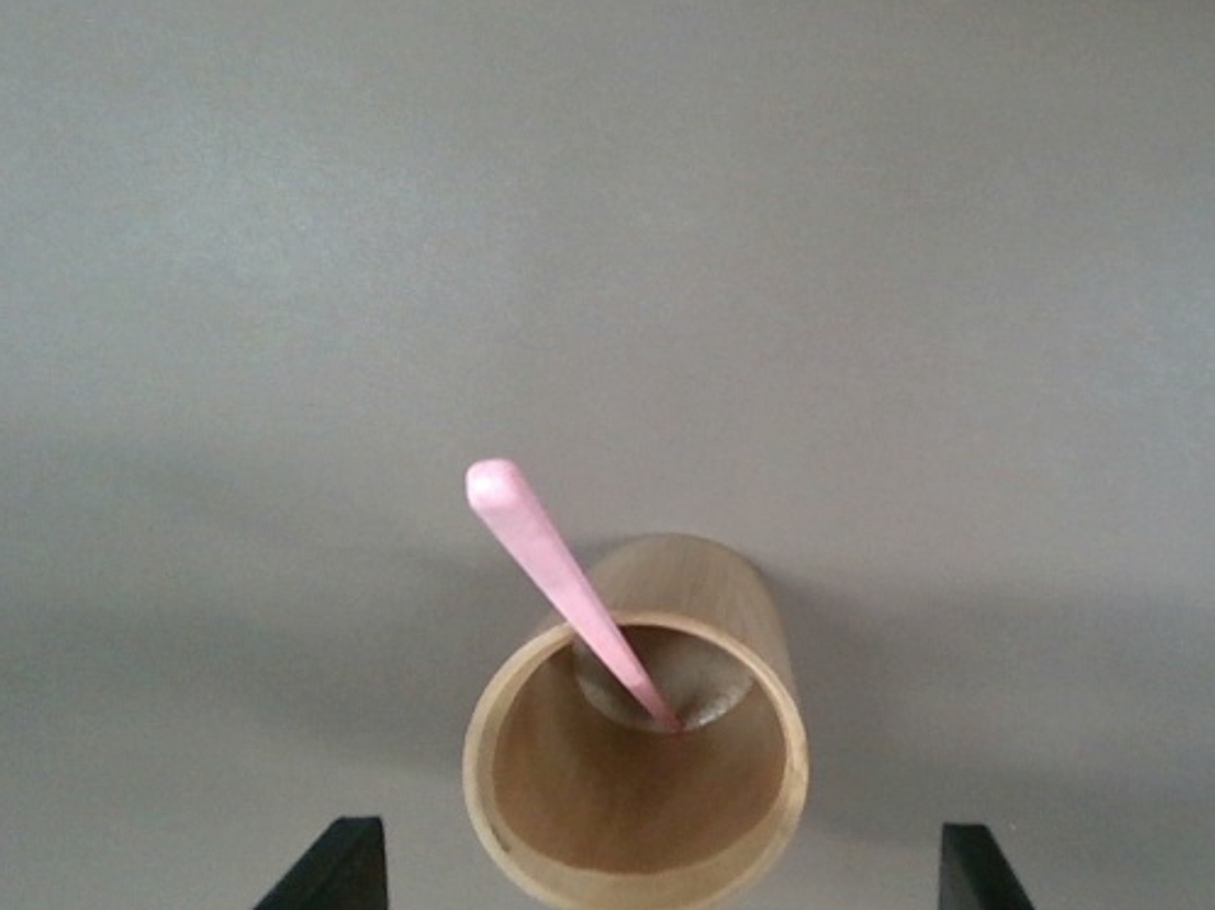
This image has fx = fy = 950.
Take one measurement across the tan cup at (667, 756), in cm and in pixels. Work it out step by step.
Physical size ≈ 8.0 cm
Opposite edges: (537, 633), (775, 858)
Size in pixels = √((775 - 537)² + (858 - 633)²) = 328 px
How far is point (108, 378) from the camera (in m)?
0.342
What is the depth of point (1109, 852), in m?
0.360
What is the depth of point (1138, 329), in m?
0.337
